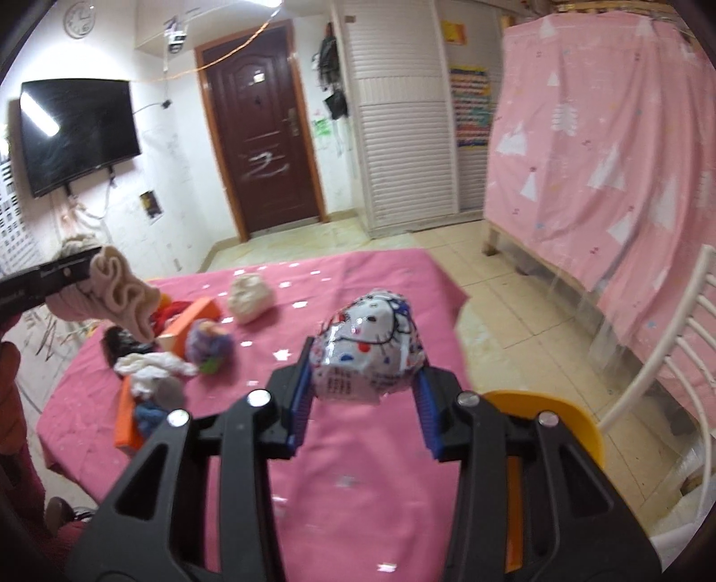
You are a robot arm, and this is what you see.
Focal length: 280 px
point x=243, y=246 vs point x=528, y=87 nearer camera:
point x=528, y=87
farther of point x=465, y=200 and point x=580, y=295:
point x=465, y=200
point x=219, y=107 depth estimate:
1.85 m
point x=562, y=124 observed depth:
0.87 m
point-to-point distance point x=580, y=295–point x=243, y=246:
2.61 m
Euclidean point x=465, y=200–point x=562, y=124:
1.28 m
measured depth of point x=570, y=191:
0.95 m
